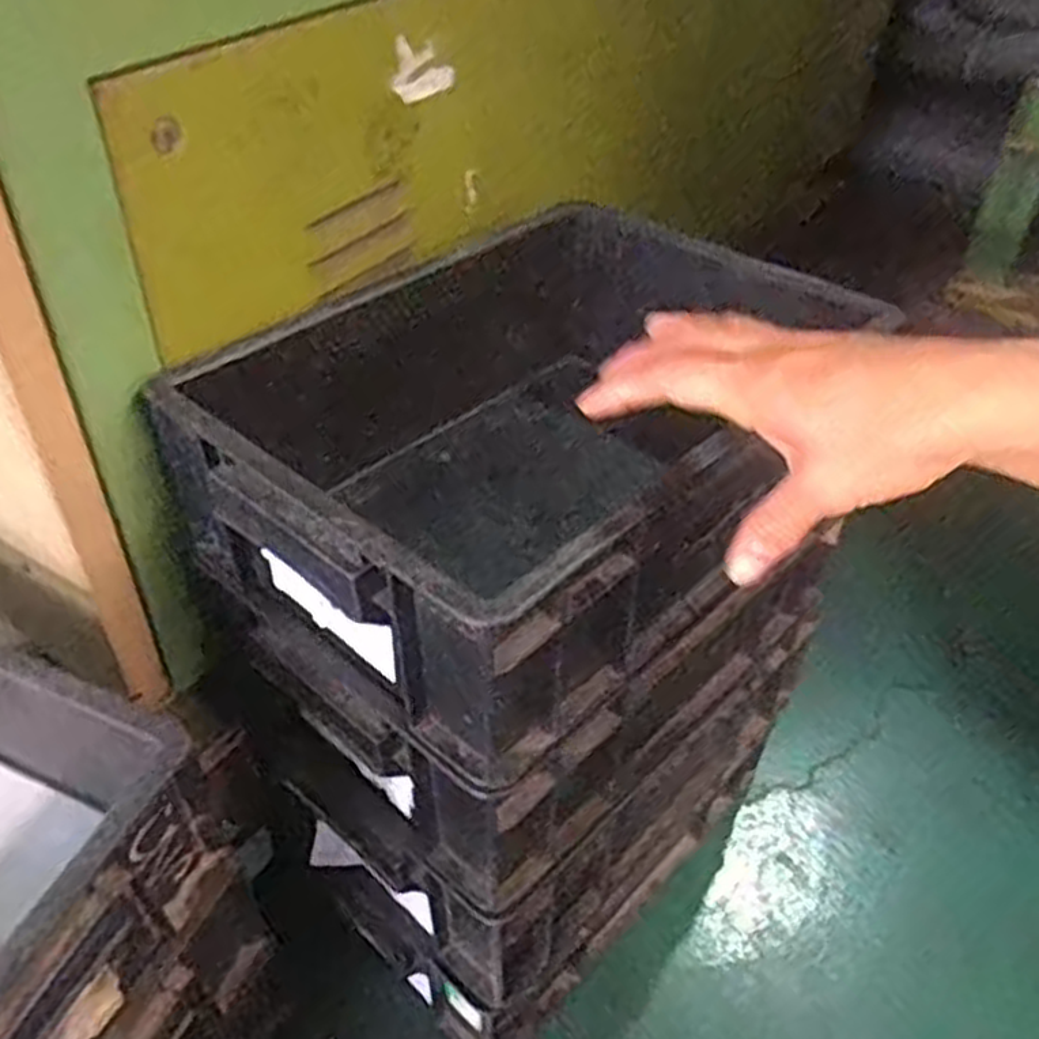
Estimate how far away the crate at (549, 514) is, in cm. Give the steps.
Edge pixels: (222, 588), (893, 307)
Physical size ≈ 40.0 cm
Apparent size = √((893 − 222)² + (588 − 307)²) = 727 px
Focal length ≈ 960 px
Depth = focal length × physical size ÷ apparent size = 960 × 40.0 ÷ 727 = 52.8 cm
